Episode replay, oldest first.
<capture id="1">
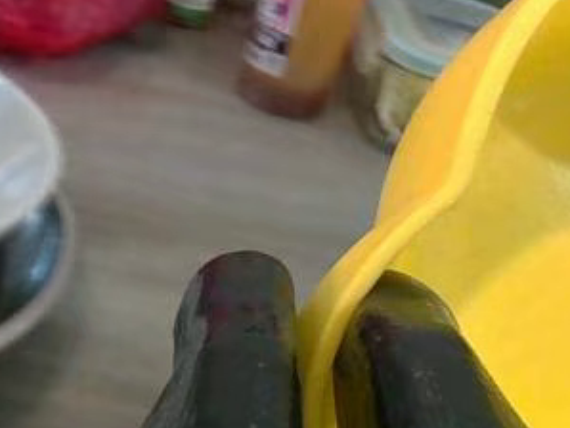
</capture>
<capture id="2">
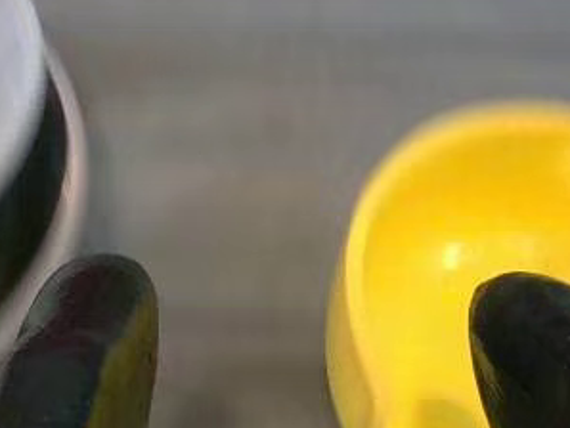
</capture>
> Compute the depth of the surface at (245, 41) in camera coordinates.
26.0 cm
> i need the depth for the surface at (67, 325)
7.7 cm
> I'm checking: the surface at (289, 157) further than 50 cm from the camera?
no
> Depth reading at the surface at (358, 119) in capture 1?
45.5 cm
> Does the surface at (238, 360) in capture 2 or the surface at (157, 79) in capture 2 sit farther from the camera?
the surface at (157, 79) in capture 2
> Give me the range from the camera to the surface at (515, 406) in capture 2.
9.0 cm
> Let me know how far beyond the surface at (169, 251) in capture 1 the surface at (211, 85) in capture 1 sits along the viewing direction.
14.4 cm
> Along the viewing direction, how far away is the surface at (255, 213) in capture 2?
22.2 cm
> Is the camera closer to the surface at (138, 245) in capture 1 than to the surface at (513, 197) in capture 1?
no
